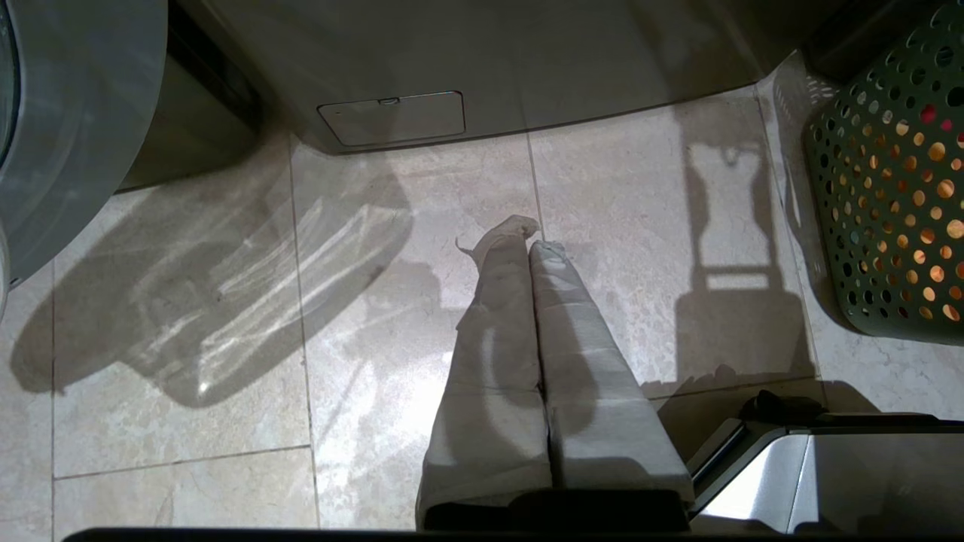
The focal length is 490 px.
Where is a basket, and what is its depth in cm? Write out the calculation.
Pixel: (889, 203)
Opposite edges: (883, 53), (883, 336)
Span in pixels = 336 - 53 = 283 px
Real span ~ 30.4 cm
Distance from the camera = focal length * real span / span in pixels = 490 * 30.4 / 283 = 52.6 cm
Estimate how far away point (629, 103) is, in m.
0.622
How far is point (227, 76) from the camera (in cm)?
54.8
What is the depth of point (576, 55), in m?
0.491
